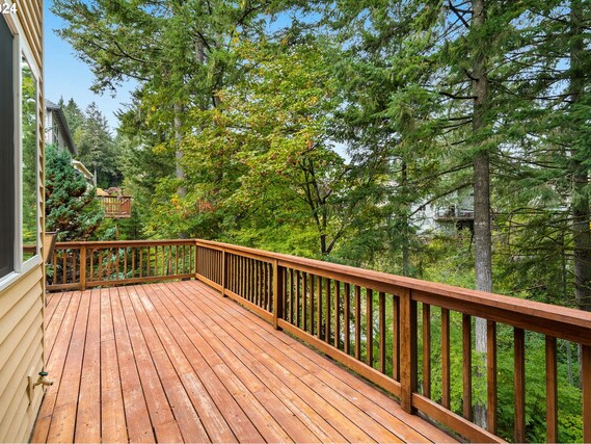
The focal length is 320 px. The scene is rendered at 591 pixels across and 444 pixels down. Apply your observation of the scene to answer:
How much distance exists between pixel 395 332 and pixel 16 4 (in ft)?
9.28

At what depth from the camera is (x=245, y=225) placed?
7.77 m

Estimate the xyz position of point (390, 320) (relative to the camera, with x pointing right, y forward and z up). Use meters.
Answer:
(1.94, 6.54, -2.02)

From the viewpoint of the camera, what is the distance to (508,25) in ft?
14.4

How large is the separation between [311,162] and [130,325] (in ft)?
15.1

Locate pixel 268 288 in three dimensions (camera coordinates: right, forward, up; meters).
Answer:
(-0.32, 3.89, -0.80)

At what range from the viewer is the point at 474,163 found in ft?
18.0

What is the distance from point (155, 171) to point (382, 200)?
11.8m

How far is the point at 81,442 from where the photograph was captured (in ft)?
5.87

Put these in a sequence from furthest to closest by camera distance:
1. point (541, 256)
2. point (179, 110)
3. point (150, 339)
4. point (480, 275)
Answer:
point (179, 110)
point (541, 256)
point (480, 275)
point (150, 339)

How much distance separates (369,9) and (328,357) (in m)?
6.30

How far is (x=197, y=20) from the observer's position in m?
8.45

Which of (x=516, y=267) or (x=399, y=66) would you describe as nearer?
(x=399, y=66)

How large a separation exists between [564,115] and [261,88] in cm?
538

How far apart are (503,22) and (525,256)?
4.62m

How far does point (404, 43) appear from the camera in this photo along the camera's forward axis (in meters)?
4.96

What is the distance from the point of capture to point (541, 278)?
22.3ft

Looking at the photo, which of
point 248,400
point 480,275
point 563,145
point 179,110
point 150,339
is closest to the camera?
point 248,400

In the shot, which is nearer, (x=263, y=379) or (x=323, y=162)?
(x=263, y=379)

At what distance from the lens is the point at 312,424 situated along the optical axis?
1898 mm

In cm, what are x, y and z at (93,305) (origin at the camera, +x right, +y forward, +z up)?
(-285, 463, -118)

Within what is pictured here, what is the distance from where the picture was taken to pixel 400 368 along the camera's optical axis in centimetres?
212

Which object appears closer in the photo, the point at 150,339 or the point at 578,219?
the point at 150,339
